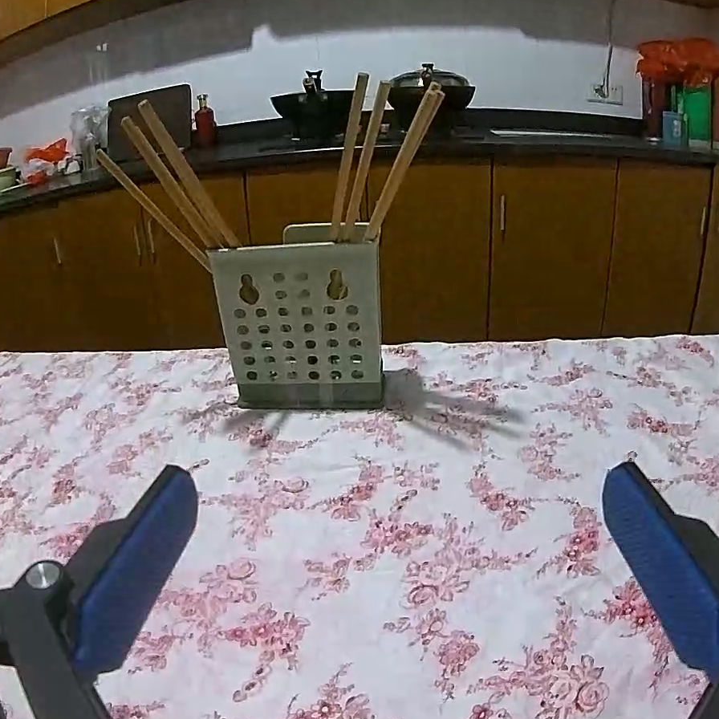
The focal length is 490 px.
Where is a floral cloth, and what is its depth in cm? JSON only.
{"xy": [402, 602], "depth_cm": 24.2}
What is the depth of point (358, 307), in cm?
38.1
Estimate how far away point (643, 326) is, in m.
1.655
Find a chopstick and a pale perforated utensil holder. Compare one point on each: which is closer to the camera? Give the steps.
Chopstick: pixel (353, 127), depth ~ 29.1 cm
Pale perforated utensil holder: pixel (299, 308), depth ~ 38.0 cm
Comparison: 29.1 < 38.0
Closer: chopstick
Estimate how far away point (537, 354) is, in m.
0.497
